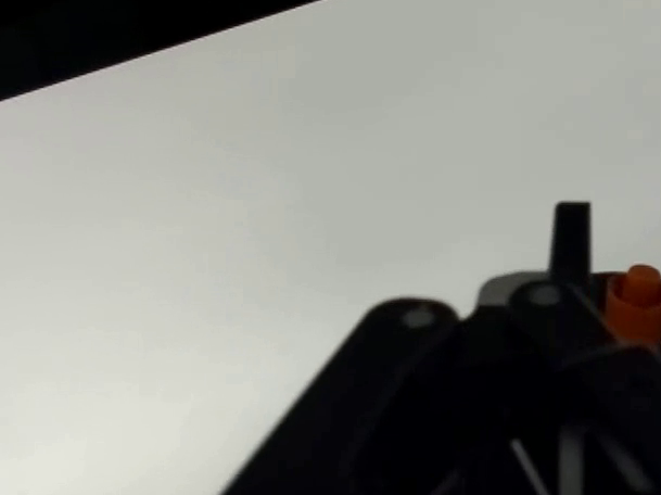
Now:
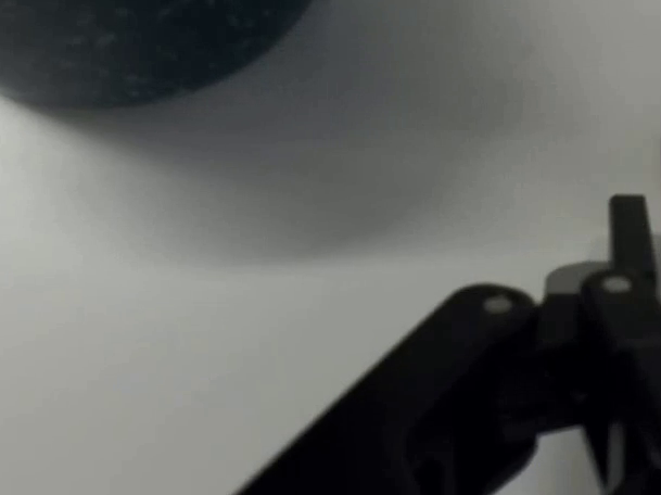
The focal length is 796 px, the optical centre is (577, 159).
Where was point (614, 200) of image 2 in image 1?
on the gripper
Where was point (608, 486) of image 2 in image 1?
on the gripper
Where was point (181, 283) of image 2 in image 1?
out of view
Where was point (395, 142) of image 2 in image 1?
out of view
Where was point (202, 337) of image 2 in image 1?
out of view
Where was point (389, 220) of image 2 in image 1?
out of view
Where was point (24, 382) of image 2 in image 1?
out of view
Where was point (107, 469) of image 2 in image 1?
out of view
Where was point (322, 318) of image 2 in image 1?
out of view
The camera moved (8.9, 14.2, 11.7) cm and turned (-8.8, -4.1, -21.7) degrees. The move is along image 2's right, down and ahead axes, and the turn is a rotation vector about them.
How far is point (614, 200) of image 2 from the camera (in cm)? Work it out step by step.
In image 1: it moves with the camera, so can't triangulate
Estimated depth ~ 16.0 cm
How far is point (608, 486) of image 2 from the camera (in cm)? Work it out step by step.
In image 1: it moves with the camera, so can't triangulate
Estimated depth ~ 11.0 cm
